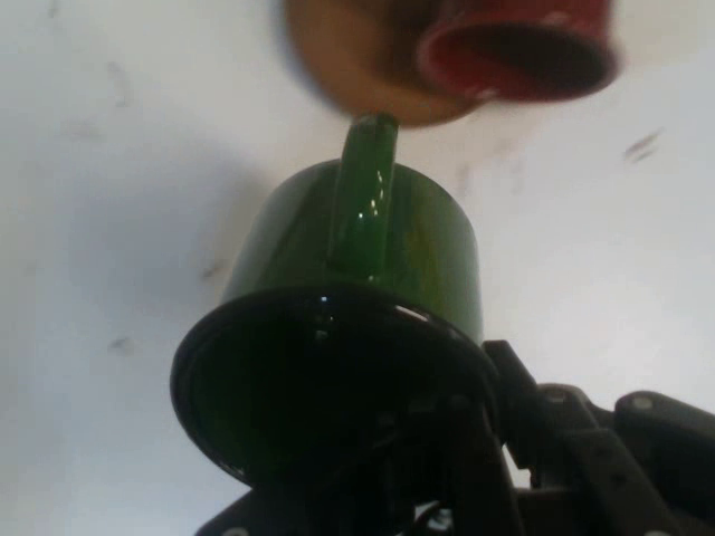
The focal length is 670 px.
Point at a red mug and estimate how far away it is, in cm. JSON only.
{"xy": [487, 49], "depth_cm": 35.9}
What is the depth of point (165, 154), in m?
0.413
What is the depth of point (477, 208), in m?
0.406
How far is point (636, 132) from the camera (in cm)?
40.8
